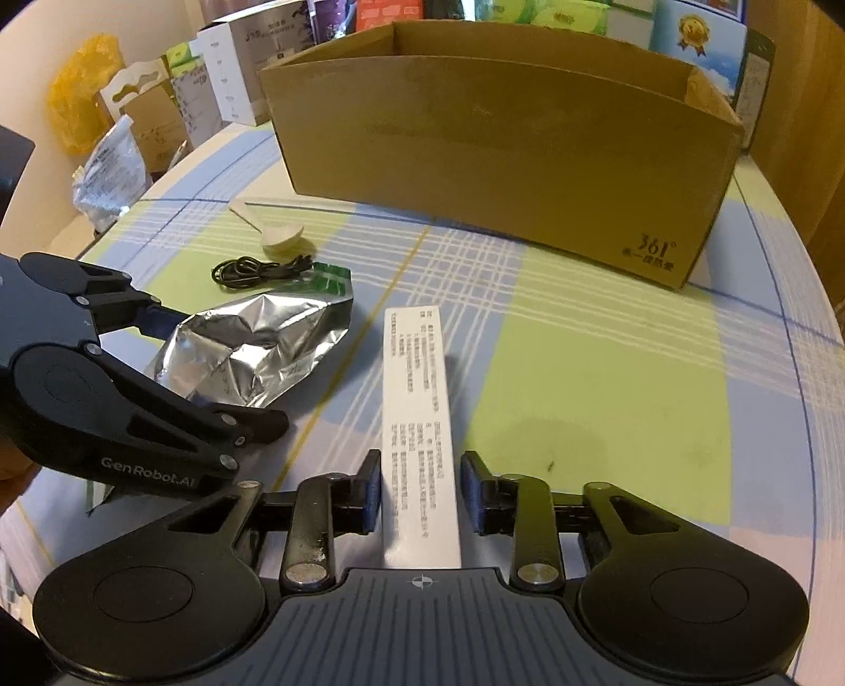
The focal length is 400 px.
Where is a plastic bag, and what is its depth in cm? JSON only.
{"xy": [111, 169], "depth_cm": 75.6}
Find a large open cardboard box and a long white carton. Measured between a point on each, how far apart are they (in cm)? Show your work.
Large open cardboard box: pixel (502, 174), depth ~ 22.7 cm
Long white carton: pixel (418, 401), depth ~ 13.8 cm
Offset across the image ~ 14.1 cm
Depth offset = 22.7 - 13.8 = 8.9 cm
Distance = sqrt(offset across the image**2 + depth offset**2) = sqrt(14.1**2 + 8.9**2) = 16.7 cm
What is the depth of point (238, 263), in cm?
26.1
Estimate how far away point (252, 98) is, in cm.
42.7
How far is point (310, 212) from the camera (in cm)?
30.9
